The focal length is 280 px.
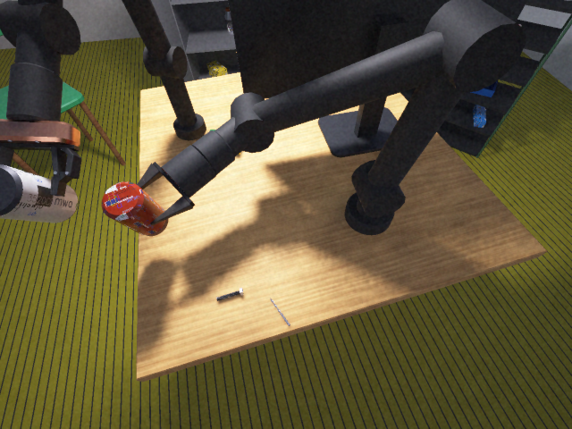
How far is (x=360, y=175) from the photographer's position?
546mm

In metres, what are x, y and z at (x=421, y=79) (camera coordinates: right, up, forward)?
(0.175, 0.175, 0.368)

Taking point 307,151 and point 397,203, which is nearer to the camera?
point 397,203

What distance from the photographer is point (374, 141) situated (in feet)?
2.483

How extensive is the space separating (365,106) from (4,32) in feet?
2.166

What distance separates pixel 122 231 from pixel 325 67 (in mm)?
1331

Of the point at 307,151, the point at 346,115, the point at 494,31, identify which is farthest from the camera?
the point at 346,115

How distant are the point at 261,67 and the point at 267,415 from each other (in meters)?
1.099

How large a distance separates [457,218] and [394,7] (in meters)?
0.446

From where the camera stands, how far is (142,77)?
2.350m

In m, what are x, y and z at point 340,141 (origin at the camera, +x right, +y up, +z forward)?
(0.147, 0.195, 0.761)

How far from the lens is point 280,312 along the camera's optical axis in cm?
51.3

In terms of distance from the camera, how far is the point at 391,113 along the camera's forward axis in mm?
825

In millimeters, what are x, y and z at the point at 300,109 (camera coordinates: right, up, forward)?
(24, 168, 457)

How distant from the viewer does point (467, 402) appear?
1012mm

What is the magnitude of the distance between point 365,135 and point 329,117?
125mm

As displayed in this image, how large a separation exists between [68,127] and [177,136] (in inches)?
16.18

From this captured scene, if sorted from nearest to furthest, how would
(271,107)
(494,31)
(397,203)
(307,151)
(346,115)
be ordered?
(494,31), (271,107), (397,203), (307,151), (346,115)

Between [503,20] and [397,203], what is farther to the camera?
[397,203]

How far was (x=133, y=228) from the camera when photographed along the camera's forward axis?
46.8cm

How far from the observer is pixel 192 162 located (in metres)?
0.479

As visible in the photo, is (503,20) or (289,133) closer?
(503,20)

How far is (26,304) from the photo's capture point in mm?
1269
